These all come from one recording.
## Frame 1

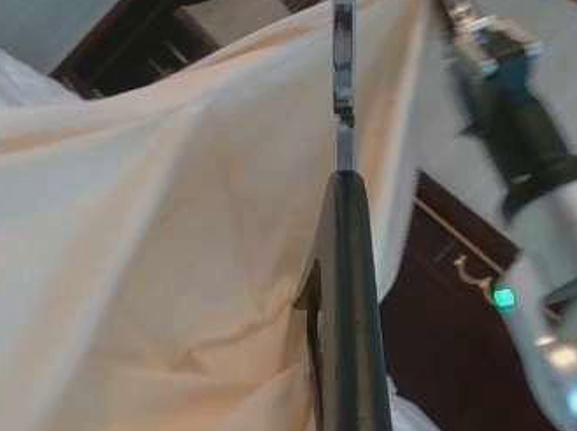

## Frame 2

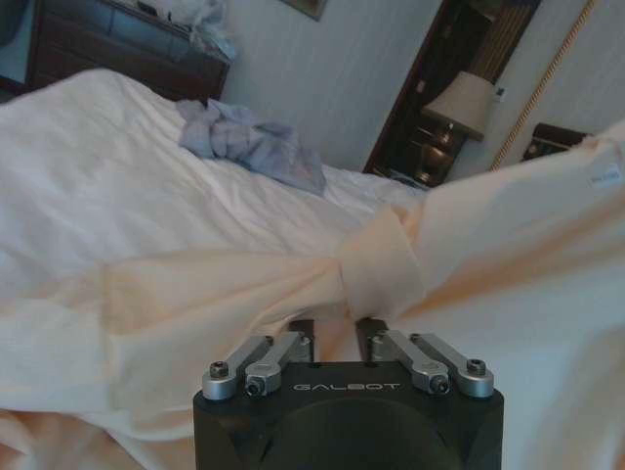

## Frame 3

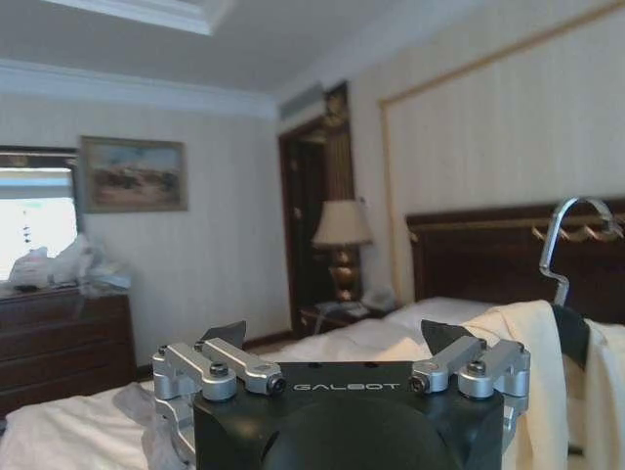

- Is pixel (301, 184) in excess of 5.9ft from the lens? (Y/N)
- Y
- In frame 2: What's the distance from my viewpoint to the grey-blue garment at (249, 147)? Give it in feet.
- roughly 3.1ft
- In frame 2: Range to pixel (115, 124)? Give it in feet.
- roughly 2.7ft
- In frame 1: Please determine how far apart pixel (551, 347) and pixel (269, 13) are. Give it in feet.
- roughly 7.9ft
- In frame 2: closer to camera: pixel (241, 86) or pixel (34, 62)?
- pixel (34, 62)
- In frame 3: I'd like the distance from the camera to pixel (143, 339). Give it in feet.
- roughly 10.4ft
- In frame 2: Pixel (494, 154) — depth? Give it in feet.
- roughly 7.7ft
